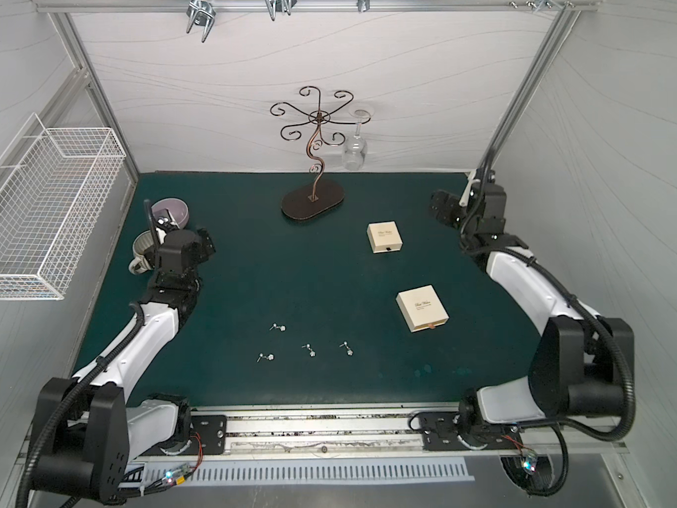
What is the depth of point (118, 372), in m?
0.454
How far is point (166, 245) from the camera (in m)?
0.640
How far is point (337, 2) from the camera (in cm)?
80.6
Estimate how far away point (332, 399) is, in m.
0.795
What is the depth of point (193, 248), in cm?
66.7
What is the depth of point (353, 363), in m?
0.852
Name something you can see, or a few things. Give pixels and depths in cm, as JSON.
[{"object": "bronze scroll stand rod", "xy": [322, 170], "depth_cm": 107.3}, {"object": "white wire basket", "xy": [69, 179], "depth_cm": 78.3}, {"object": "aluminium cross rail", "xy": [306, 0], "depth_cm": 80.9}, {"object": "dark oval stand base", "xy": [304, 201], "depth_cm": 114.3}, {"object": "aluminium front base rail", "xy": [384, 433], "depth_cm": 76.7}, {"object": "clear wine glass", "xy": [356, 148], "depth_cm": 98.3}]
